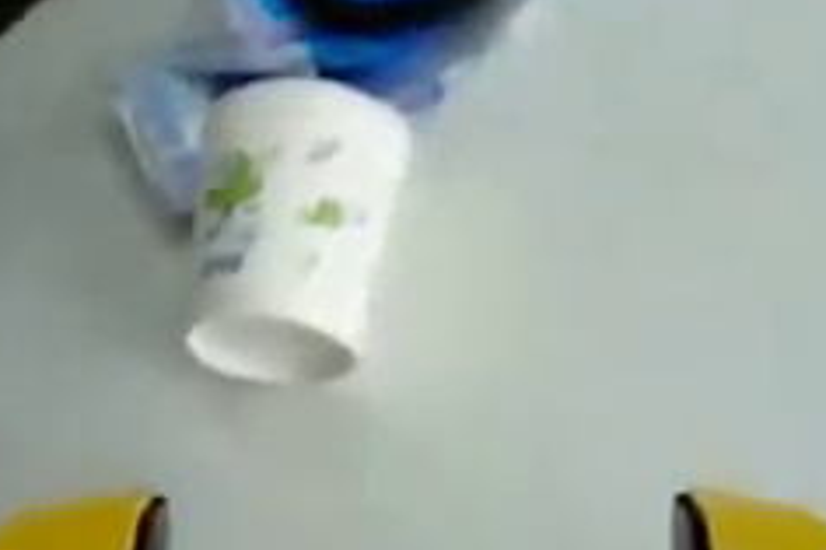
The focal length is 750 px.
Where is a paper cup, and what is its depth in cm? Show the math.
Pixel: (302, 152)
Endpoints: (279, 385), (313, 82)
Span in the image = √((313 - 279)² + (385 - 82)²) = 305 px
Physical span ≈ 9.8 cm
Depth = focal length × physical span / span in the image = 750 × 9.8 / 305 = 24.1 cm
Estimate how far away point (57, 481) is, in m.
0.23
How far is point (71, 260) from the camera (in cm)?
30.0
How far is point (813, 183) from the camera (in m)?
0.23
